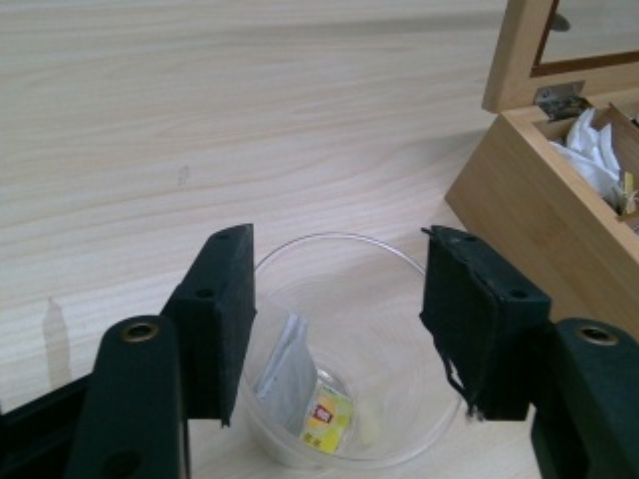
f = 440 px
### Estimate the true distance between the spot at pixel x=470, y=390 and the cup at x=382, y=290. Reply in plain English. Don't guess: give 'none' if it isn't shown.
16.4 centimeters

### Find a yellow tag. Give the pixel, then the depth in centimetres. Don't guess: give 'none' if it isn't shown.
x=328, y=414, 19.9 centimeters

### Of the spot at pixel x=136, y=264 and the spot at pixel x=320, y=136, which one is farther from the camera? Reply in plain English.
That would be the spot at pixel x=320, y=136.

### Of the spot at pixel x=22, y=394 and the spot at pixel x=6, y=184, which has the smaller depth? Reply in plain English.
The spot at pixel x=22, y=394, by the look of it.

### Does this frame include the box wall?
yes

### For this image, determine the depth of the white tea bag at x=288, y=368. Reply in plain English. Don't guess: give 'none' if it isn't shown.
I'd estimate 17.3 centimeters.

